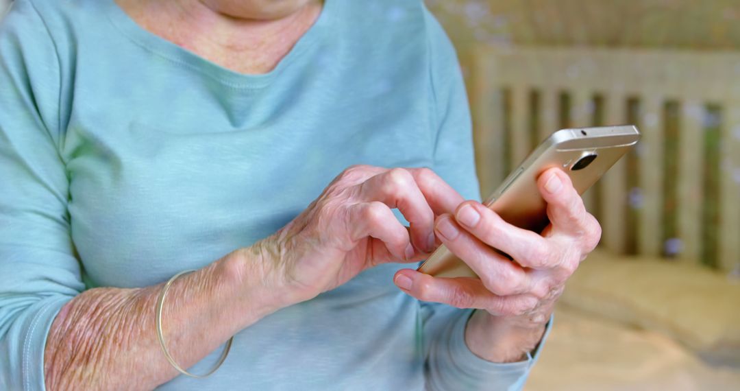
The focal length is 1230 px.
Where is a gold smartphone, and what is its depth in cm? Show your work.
Pixel: (524, 183)
Edges: (422, 271), (630, 125)
Size in the image = √((630 − 422)² + (271 − 125)²) = 254 px
Physical size ≈ 13.9 cm
Distance = focal length × physical size ÷ size in the image = 1230 × 13.9 ÷ 254 = 67.3 cm
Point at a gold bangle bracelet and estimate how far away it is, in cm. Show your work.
Pixel: (162, 335)
Edges: (159, 292), (205, 377)
Size in the image = √((205 − 159)² + (377 − 292)²) = 97 px
Physical size ≈ 5.9 cm
Distance = focal length × physical size ÷ size in the image = 1230 × 5.9 ÷ 97 = 74.8 cm
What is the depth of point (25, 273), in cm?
75.8
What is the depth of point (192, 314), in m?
0.745
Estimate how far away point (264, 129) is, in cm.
81.0
